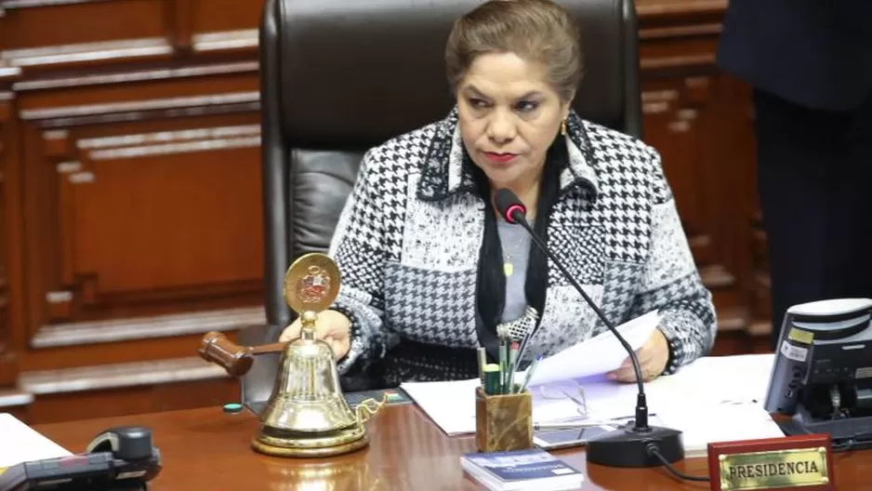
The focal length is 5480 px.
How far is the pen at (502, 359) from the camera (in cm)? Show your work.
Opposite edges: (501, 324), (504, 392)
True size across the view ≈ 8.2 cm
Apparent size = √((504 - 501)² + (392 - 324)²) = 68 px
Depth = focal length × true size / apparent size = 5480 × 8.2 / 68 = 660.8 cm
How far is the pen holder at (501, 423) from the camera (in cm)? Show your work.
Opposite edges: (480, 387), (480, 452)
True size across the view ≈ 7.7 cm
Apparent size = 452 - 387 = 65 px
Depth = focal length × true size / apparent size = 5480 × 7.7 / 65 = 649.2 cm
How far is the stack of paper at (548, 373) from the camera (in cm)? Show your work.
Opposite edges: (404, 391), (661, 316)
True size across the view ≈ 33.1 cm
Apparent size = √((661 - 404)² + (391 - 316)²) = 268 px
Depth = focal length × true size / apparent size = 5480 × 33.1 / 268 = 676.8 cm
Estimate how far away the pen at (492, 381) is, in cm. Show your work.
Opposite edges: (492, 363), (491, 395)
True size across the view ≈ 3.8 cm
Apparent size = √((492 - 491)² + (395 - 363)²) = 32 px
Depth = focal length × true size / apparent size = 5480 × 3.8 / 32 = 650.8 cm
